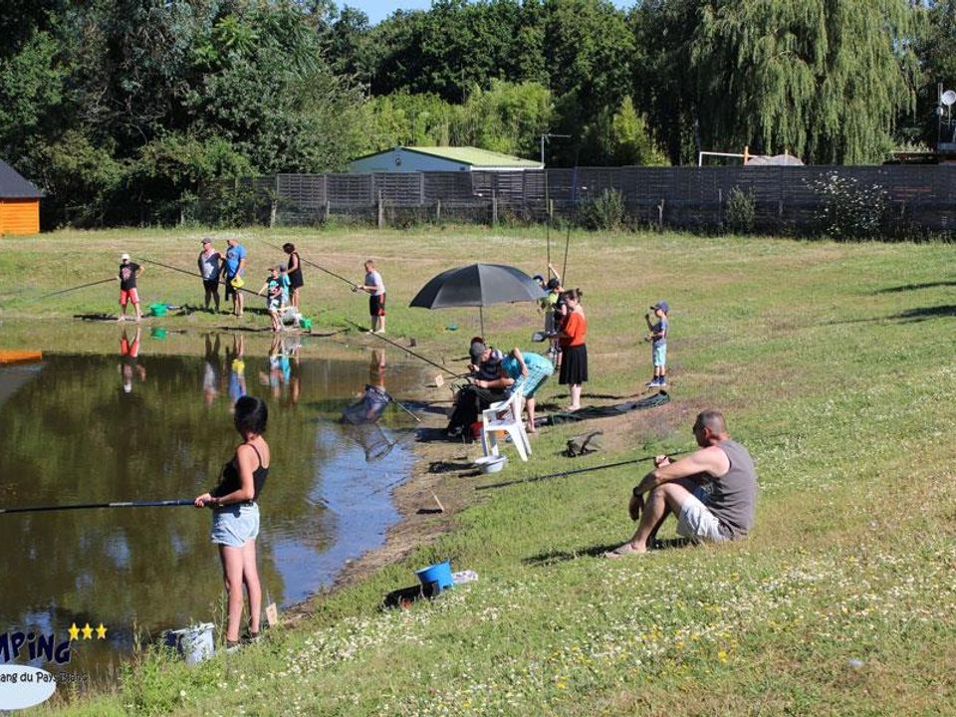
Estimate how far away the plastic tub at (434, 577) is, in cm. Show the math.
Edges: (419, 584), (452, 572)
Actual size ≈ 27.4 cm
Size in the image = √((452 − 419)² + (584 − 572)²) = 35 px
Focal length ≈ 1310 px
Depth = focal length × actual size ÷ size in the image = 1310 × 27.4 ÷ 35 = 1025.5 cm
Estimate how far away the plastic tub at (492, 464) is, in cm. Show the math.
Edges: (475, 465), (506, 461)
Actual size ≈ 38.8 cm
Size in the image = √((506 − 475)² + (465 − 461)²) = 31 px
Depth = focal length × actual size ÷ size in the image = 1310 × 38.8 ÷ 31 = 1639.6 cm
